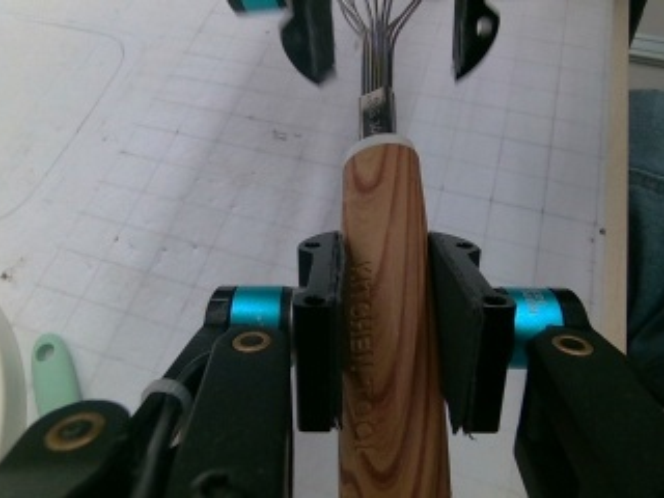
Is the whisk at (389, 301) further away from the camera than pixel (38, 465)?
yes

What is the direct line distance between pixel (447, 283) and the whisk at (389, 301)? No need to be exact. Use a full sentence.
Going straight from pixel (447, 283) to the whisk at (389, 301) covers 1 centimeter.

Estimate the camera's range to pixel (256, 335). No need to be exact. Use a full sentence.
The estimated depth of pixel (256, 335) from the camera is 7 centimeters.

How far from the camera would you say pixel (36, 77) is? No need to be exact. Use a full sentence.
The z-distance from the camera to pixel (36, 77) is 27 centimeters.

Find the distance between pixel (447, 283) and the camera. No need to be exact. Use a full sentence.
From where the picture was taken, pixel (447, 283) is about 8 centimeters away.

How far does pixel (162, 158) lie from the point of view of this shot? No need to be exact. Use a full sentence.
The z-distance from the camera to pixel (162, 158) is 24 centimeters.

